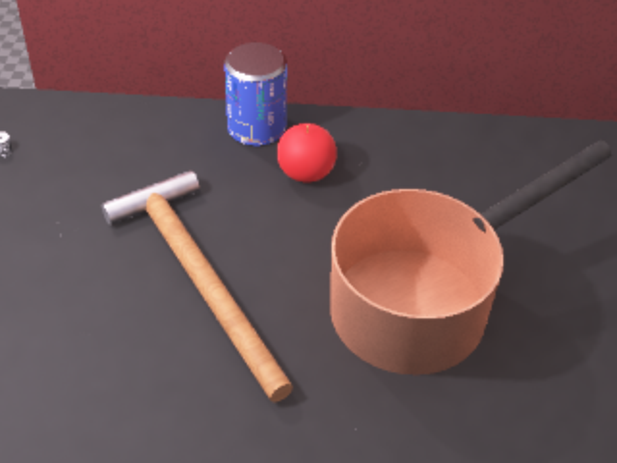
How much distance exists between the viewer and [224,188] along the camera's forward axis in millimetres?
1132

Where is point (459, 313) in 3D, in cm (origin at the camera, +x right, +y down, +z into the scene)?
(14.2, 7.6, 89.5)

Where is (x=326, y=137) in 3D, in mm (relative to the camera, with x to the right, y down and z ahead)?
(22, -109, 1109)

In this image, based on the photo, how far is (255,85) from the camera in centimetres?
110.8

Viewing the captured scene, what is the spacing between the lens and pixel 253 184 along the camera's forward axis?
1.137m

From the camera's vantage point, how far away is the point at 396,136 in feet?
3.947

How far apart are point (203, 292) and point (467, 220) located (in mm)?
286

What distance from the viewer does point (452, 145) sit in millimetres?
1193

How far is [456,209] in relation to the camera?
1.000 metres

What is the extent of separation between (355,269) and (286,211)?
0.118 metres

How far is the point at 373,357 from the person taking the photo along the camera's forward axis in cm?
95.8

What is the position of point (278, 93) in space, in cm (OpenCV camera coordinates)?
(-3.6, -16.5, 113.2)

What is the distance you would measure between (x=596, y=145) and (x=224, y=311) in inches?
17.03

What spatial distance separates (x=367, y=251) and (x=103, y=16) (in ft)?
1.960

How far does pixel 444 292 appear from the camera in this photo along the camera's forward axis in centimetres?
102.8

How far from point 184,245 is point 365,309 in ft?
0.764

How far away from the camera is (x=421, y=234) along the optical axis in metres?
1.046
